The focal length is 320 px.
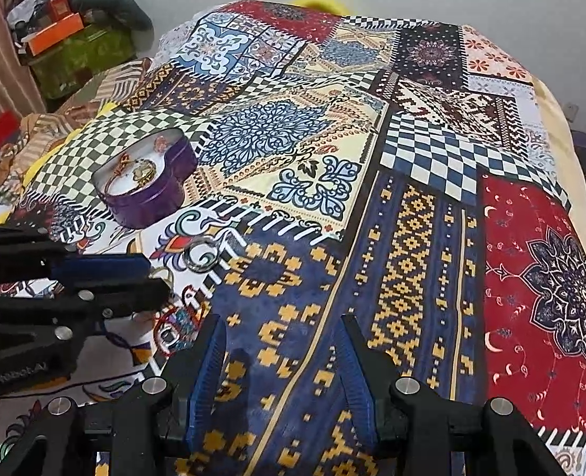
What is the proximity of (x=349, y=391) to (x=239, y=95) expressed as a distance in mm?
459

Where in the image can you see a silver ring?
(188, 260)

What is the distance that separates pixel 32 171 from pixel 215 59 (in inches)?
14.94

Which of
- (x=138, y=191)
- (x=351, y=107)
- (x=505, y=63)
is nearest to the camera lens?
(x=138, y=191)

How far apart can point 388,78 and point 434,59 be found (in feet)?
0.76

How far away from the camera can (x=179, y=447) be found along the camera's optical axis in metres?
0.06

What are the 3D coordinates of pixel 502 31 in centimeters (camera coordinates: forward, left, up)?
(91.0, -86.8, 84.1)

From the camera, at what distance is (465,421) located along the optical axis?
65 mm

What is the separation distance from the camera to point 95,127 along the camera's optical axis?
369 mm

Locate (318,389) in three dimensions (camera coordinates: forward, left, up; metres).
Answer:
(0.120, -0.011, -0.061)

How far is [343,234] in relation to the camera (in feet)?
0.65

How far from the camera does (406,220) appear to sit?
8.29 inches

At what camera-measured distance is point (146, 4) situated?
1233 mm

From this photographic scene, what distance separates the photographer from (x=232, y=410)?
0.11 metres

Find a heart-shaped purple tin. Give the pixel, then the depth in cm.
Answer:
(150, 201), 23.0 cm

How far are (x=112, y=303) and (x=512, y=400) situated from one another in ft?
0.65

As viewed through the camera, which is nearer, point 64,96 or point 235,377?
point 235,377

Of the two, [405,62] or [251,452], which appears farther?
[405,62]

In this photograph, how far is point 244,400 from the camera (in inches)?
4.65
